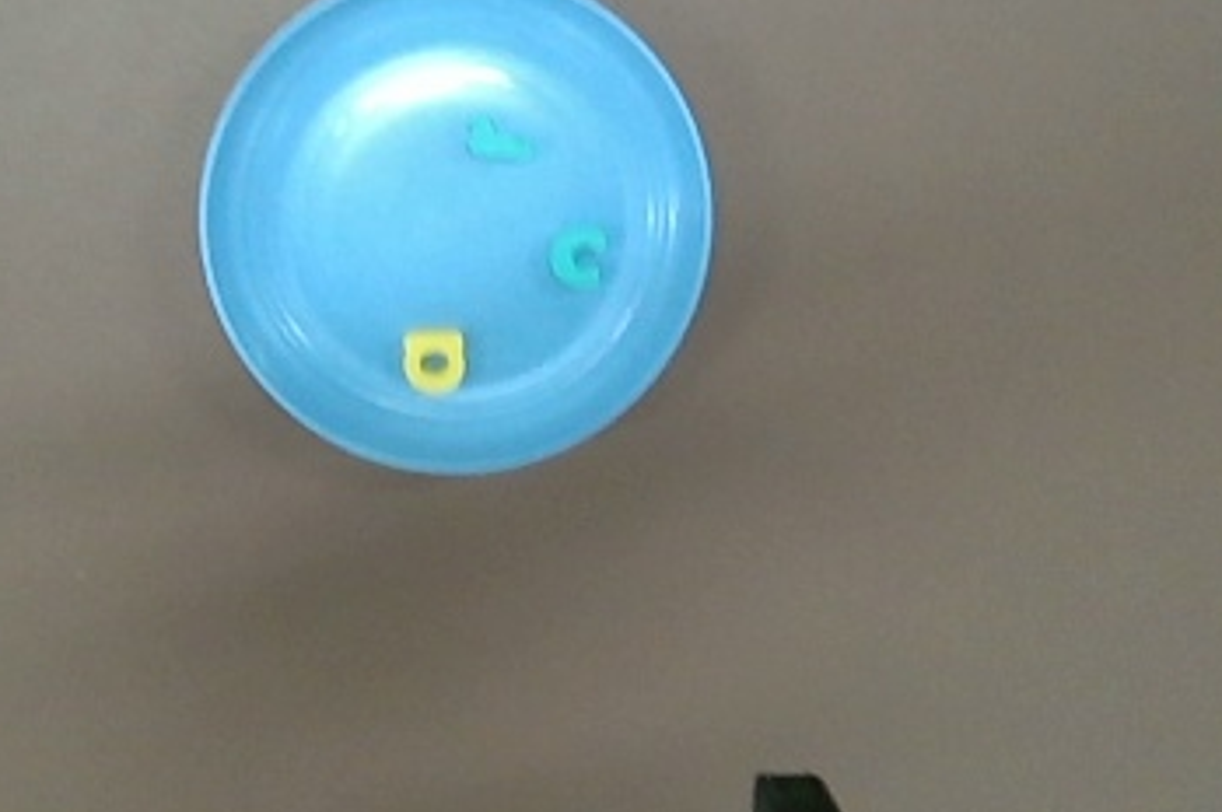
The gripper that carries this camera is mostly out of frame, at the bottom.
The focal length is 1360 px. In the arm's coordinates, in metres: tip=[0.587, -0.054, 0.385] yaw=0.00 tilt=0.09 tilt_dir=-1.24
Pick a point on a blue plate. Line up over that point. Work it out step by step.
Blue plate: pixel (456, 173)
Going straight down, the gripper lands at: (386, 279)
Offset right in the picture ~ 0.029 m
Offset up in the picture ~ 0.042 m
Picture right, in the arm's axes = (cos(yaw), sin(yaw)) = (cos(0.00), sin(0.00)) = (1.000, 0.000)
Picture up, in the arm's axes = (-sin(yaw), cos(yaw)) = (0.000, 1.000)
Move = offset right * picture right + offset up * picture up = 0.029 * (1.000, 0.000) + 0.042 * (0.000, 1.000) = (0.029, 0.042) m
Target = tip + move = (0.587, -0.054) + (0.029, 0.042) = (0.616, -0.012) m
Length of the move = sqrt(0.029**2 + 0.042**2) = 0.051 m
Lined up already (within 0.02 m)? 0.051 >= 0.02, so no
